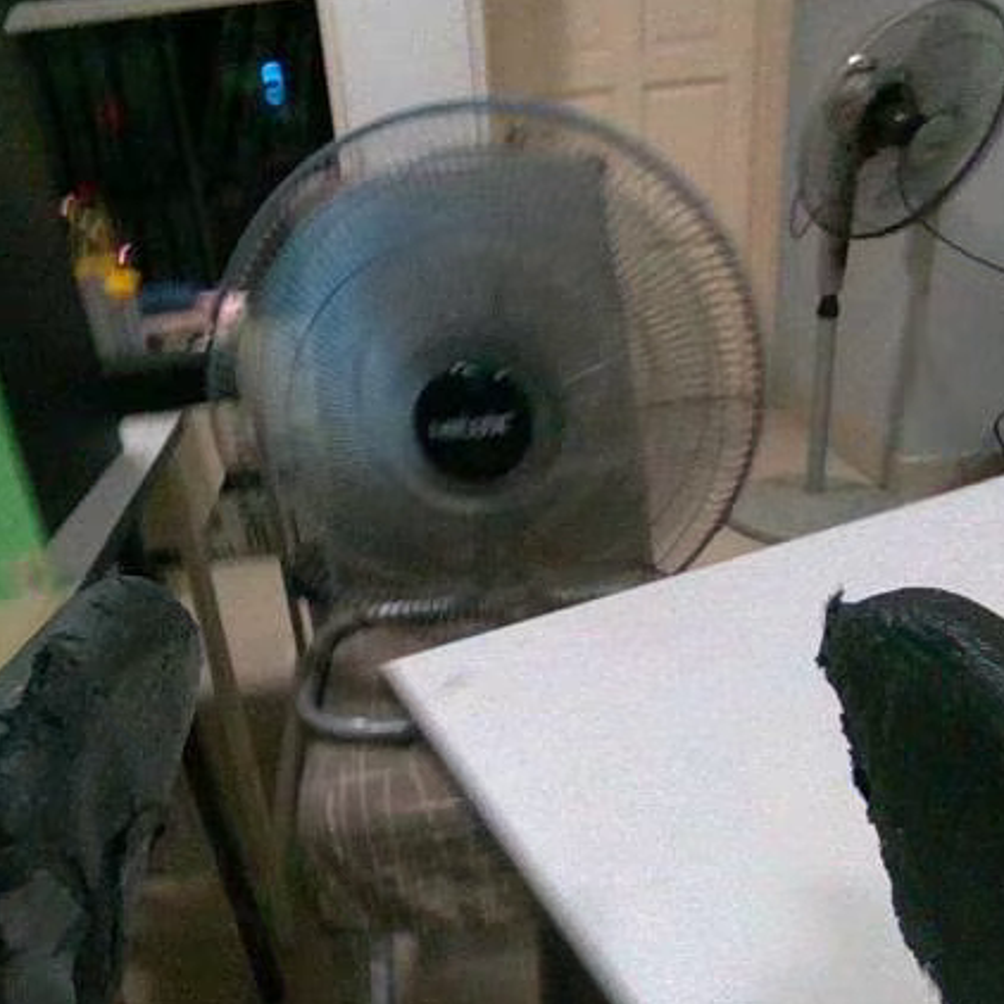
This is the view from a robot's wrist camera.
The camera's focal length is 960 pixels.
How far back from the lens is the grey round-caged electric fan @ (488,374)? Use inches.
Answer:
28.1 in
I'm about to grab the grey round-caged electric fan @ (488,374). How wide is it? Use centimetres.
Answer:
38.9 cm
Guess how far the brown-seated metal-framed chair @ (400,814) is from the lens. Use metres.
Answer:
0.756 m
